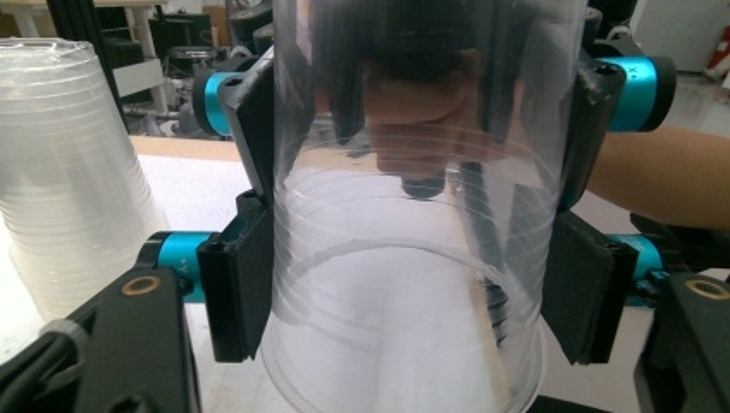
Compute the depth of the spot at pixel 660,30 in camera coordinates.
Roughly 163.1 in.
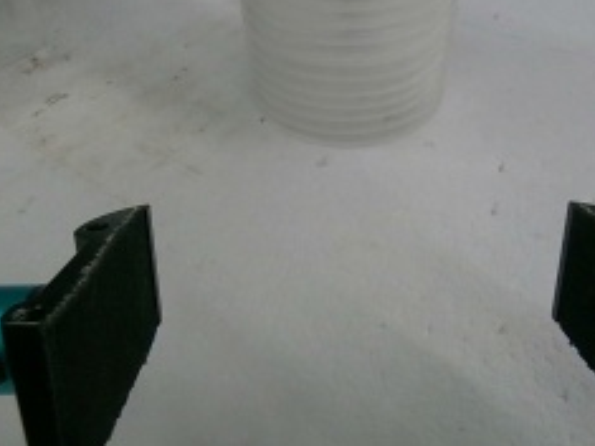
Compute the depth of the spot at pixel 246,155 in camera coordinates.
Roughly 7.1 in.
